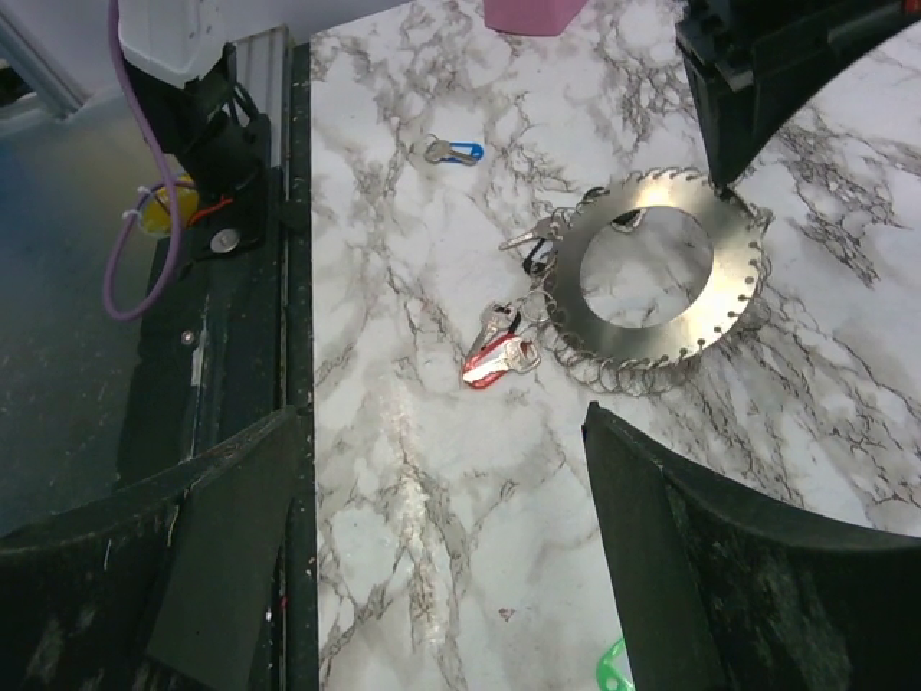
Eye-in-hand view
### Is the key at (439,150) on the left or right of the gripper as seen in the photo?
left

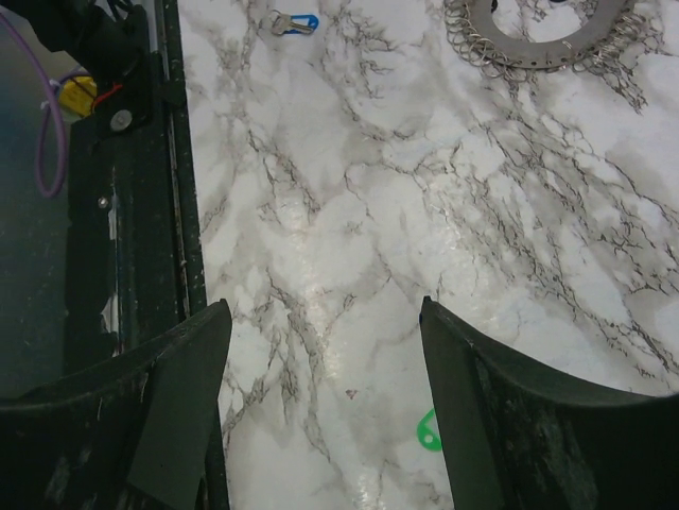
### Is the key on the left or right of the gripper as seen in the photo?
left

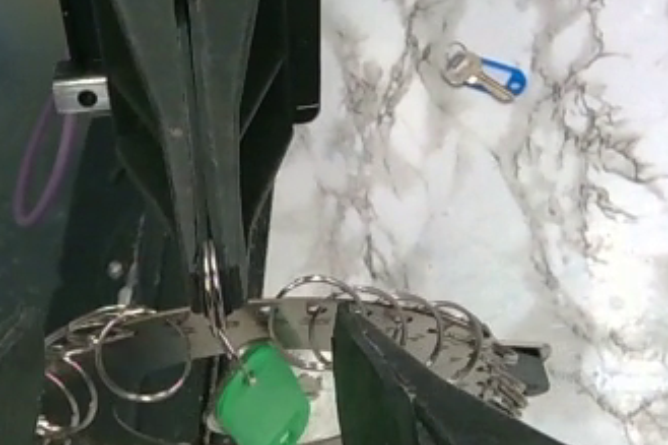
### Is the green key on the left or right of the gripper as seen in the photo?
right

